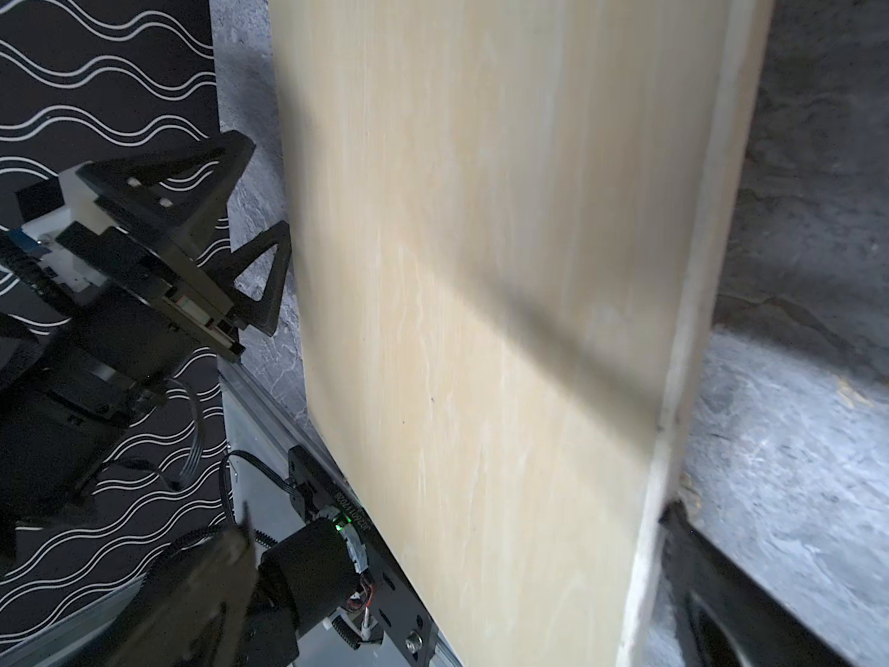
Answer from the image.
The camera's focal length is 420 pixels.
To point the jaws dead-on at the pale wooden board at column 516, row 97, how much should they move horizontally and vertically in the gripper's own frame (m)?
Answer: Right by 0.015 m, up by 0.086 m.
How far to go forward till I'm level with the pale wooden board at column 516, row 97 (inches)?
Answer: Approx. 2.6 in.
